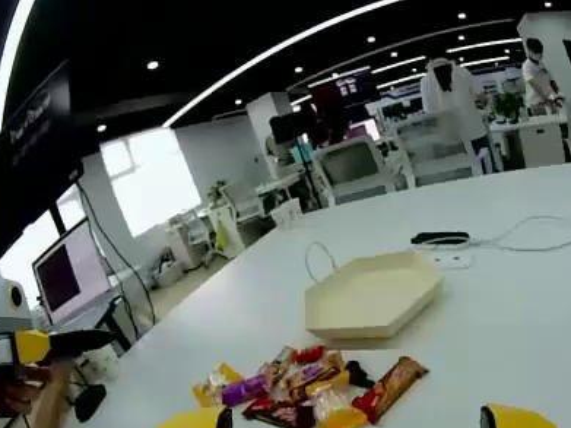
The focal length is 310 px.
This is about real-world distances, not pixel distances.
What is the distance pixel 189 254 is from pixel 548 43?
658.6cm

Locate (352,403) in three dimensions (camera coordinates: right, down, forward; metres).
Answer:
(0.056, 0.175, 0.242)

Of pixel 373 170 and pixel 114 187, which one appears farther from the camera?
pixel 114 187

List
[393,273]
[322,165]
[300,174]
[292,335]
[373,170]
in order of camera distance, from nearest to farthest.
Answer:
[292,335]
[393,273]
[373,170]
[322,165]
[300,174]

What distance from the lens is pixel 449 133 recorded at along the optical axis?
159.6 centimetres

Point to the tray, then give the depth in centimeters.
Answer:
(376, 297), 42.9 centimeters

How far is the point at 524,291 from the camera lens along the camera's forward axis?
289mm

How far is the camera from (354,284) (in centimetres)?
49.5

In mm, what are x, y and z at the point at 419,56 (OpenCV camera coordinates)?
(2424, -3287, 5197)

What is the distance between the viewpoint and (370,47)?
519.9 cm

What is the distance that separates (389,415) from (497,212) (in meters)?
0.52

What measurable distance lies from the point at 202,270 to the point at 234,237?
32.09 inches

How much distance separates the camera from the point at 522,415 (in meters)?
0.06

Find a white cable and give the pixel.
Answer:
(440, 238)

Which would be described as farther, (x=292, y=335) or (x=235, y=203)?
(x=235, y=203)

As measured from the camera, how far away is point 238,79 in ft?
17.03

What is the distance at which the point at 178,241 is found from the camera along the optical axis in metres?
4.75

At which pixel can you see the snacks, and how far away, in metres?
(308,395), 0.282 metres

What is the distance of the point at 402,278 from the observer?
447 mm

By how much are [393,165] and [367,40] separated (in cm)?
398.0
